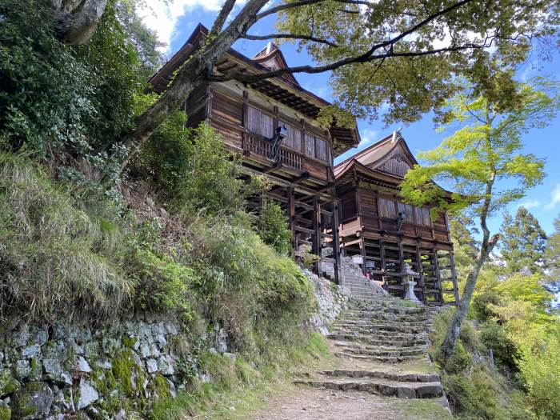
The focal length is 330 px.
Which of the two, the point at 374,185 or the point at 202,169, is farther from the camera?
the point at 374,185

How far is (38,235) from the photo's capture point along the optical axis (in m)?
2.98

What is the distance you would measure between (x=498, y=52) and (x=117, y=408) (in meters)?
7.98

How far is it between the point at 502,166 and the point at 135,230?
10.9 m

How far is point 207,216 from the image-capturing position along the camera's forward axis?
6.32 metres

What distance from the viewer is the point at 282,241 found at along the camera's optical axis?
8.85 metres

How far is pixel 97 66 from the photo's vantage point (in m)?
5.37

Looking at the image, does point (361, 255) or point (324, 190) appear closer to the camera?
point (324, 190)

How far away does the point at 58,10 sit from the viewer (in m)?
4.92

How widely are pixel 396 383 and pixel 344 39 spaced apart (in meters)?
6.99

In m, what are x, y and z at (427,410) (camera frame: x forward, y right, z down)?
(4.83, 2.15, 2.91)

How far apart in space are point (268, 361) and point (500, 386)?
1136 cm

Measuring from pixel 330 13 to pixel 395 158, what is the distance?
15.6m

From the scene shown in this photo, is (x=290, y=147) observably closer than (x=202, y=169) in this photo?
No

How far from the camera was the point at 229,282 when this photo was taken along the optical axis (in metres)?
5.16

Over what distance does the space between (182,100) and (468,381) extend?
9662mm

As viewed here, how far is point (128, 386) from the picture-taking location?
11.0 ft

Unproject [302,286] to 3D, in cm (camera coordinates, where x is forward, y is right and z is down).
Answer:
(729, 48, 167)

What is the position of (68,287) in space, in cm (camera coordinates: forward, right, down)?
(288, -184, 67)

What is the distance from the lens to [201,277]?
4.70 m

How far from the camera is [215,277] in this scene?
15.8 feet

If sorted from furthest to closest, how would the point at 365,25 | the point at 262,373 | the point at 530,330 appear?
the point at 530,330 → the point at 365,25 → the point at 262,373

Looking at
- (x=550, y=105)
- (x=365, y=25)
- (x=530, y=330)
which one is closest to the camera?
(x=365, y=25)
